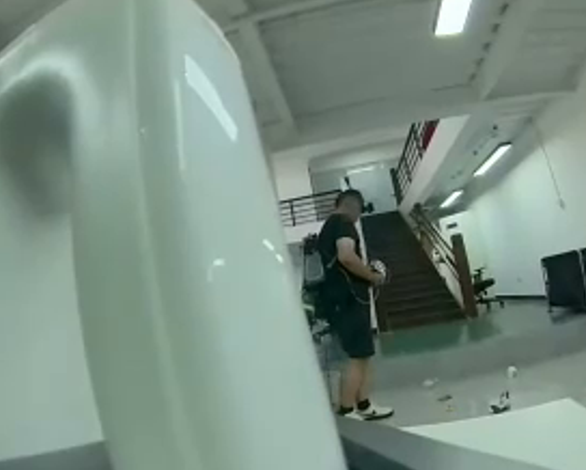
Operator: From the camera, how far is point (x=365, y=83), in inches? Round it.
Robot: 108 in.
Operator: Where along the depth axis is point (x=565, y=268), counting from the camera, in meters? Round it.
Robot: 2.83 m.
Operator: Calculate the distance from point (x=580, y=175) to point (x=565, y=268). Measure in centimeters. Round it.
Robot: 104 cm.
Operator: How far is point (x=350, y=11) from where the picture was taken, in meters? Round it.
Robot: 1.95 m.
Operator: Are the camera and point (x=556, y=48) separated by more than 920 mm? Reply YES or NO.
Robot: YES.
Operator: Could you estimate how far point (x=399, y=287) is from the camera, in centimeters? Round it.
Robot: 434 cm.
